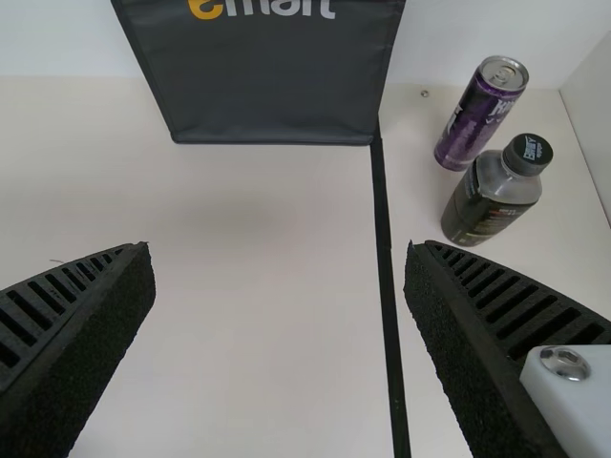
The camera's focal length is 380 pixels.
Q1. Depth estimate for the point at (375, 262), please. Roughly is fine.
A1. approx. 0.47 meters

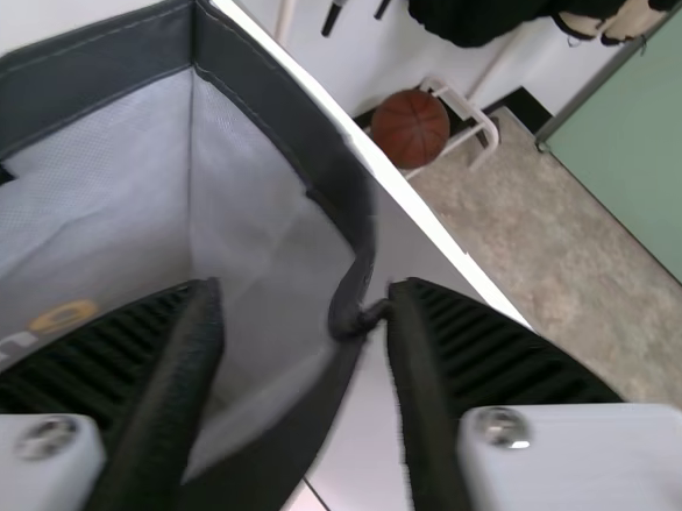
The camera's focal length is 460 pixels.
Q2. Depth estimate for the floor at (581, 252), please. Roughly is fine.
A2. approx. 1.72 meters

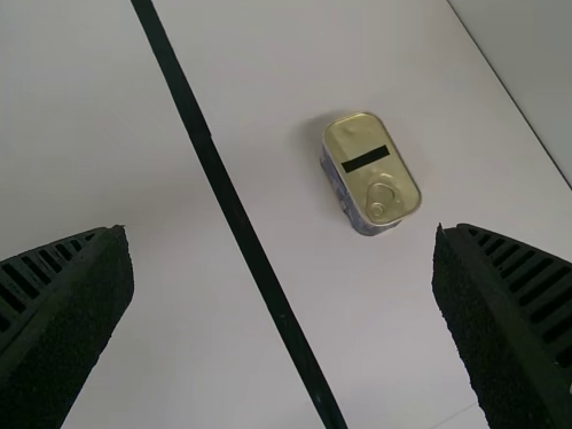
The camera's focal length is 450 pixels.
Q3. Depth estimate for the tin at (370, 170), please. Roughly is fine.
A3. approx. 0.37 meters

